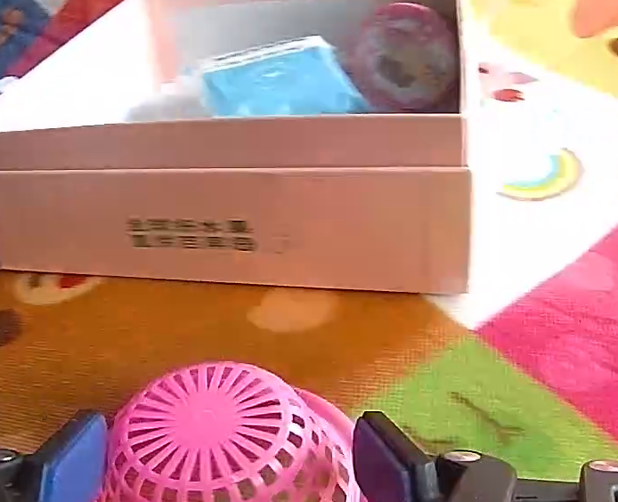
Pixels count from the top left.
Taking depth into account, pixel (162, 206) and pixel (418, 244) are 3.6 inches apart.
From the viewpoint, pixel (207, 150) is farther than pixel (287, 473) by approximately 3.6 inches.
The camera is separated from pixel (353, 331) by 8.9 inches.
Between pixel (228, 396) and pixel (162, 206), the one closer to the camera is pixel (228, 396).
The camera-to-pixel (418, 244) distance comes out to 8.7 inches.
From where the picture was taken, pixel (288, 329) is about 9.1 inches away.
